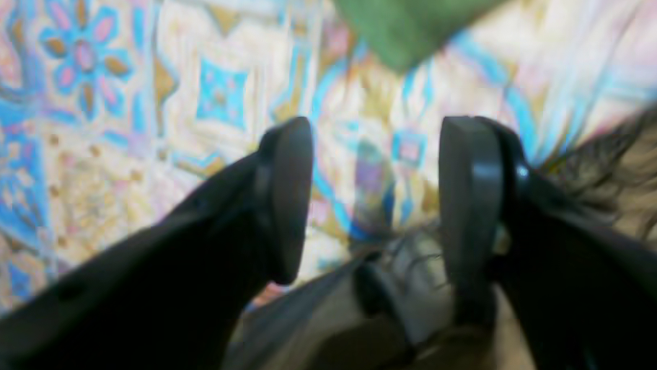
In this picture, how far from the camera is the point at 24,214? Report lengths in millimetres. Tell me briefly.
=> From the lens, the point at 24,214 is about 286 mm away.
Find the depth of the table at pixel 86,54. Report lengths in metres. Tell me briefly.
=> The camera is separated from the table at pixel 86,54 by 0.220 m.
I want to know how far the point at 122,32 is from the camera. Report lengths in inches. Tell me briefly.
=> The camera is separated from the point at 122,32 by 8.0 in.
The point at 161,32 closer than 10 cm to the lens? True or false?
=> false
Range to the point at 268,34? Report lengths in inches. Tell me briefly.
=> Measured from the camera, the point at 268,34 is 6.5 in away.
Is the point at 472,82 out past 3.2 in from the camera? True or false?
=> true
